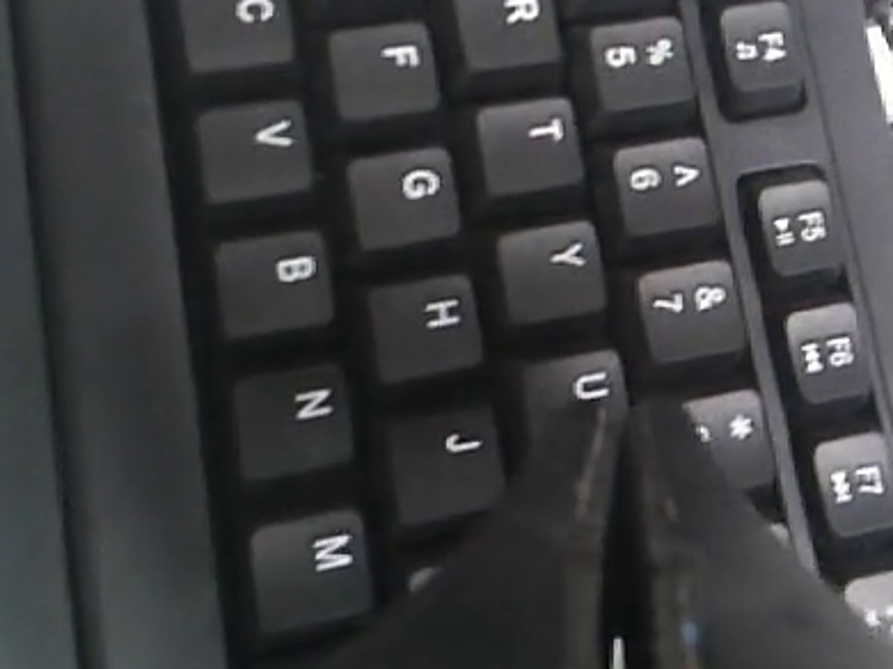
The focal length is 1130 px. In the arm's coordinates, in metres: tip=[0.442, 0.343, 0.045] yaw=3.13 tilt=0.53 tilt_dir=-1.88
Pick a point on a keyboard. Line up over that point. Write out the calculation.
Keyboard: at (381, 182)
Spot straight below the gripper: (568, 508)
Offset right in the image ≈ -0.027 m
Offset up in the image ≈ 0.045 m
Image right, in the arm's axes = (cos(yaw), sin(yaw)) = (cos(3.13), sin(3.13)) = (-1.000, 0.012)
Image up, in the arm's axes = (-sin(yaw), cos(yaw)) = (-0.012, -1.000)
Move = offset right · image right + offset up · image up = -0.027 · (-1.000, 0.012) + 0.045 · (-0.012, -1.000) = (0.026, -0.045) m
New position = tip + move = (0.442, 0.343) + (0.026, -0.045) = (0.468, 0.298) m
Distance to move = √(0.026² + (-0.045)²) = 0.052 m
Lined up before the move (within 0.02 m)? 0.052 ≥ 0.02, so no
